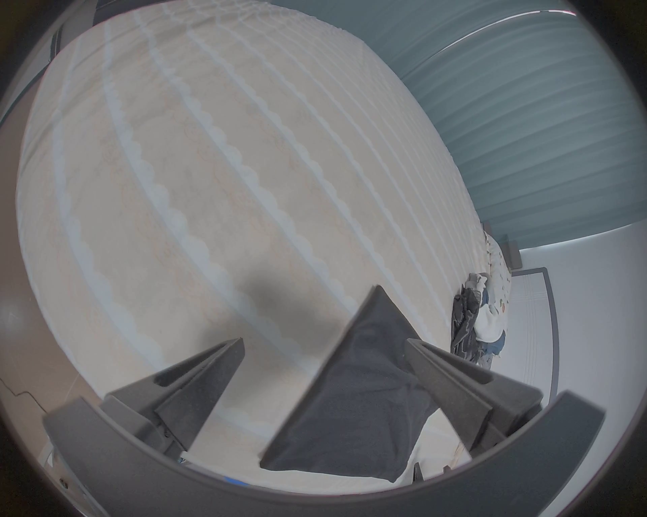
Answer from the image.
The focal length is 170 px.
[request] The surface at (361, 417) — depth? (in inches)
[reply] 6.2 inches
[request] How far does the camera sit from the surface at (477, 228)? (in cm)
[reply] 78.1 centimetres
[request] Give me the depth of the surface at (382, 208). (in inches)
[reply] 10.0 inches
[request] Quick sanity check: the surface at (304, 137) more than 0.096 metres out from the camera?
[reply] yes
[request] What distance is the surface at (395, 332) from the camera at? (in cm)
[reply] 20.6 centimetres
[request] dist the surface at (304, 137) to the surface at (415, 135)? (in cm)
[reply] 47.9 centimetres
